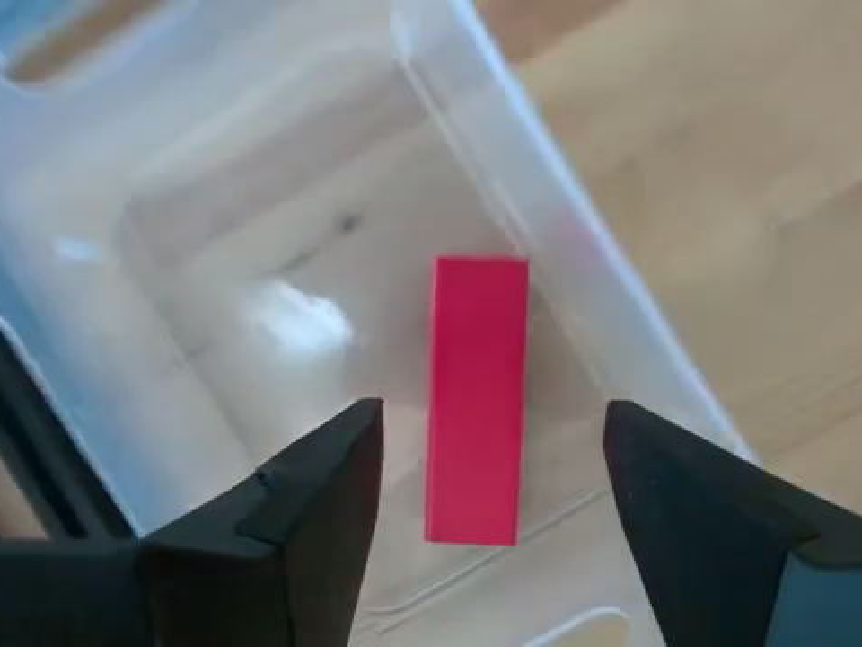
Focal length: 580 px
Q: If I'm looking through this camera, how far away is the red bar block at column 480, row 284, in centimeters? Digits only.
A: 17.9
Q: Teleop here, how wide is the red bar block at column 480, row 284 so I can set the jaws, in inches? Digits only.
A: 1.1
